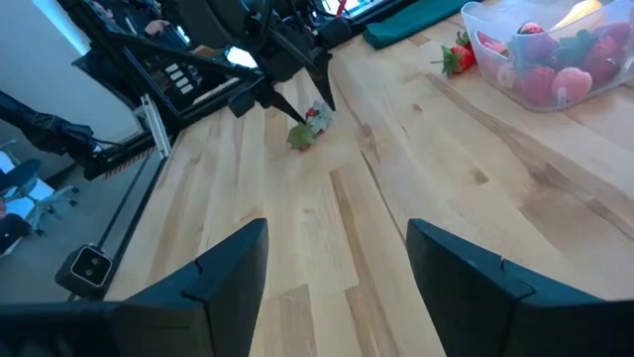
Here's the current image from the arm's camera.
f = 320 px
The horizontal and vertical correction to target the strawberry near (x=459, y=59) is one hundred sixty-three millimetres right and fifty-five millimetres up.
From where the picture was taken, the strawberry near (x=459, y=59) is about three hundred ninety-three millimetres away.
